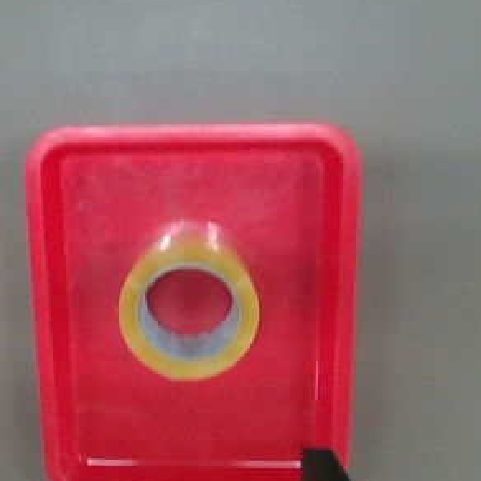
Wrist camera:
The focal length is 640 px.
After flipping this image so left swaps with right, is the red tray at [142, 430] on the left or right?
right

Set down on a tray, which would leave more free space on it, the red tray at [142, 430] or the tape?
the tape

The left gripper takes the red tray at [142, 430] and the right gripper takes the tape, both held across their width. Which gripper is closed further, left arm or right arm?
right arm

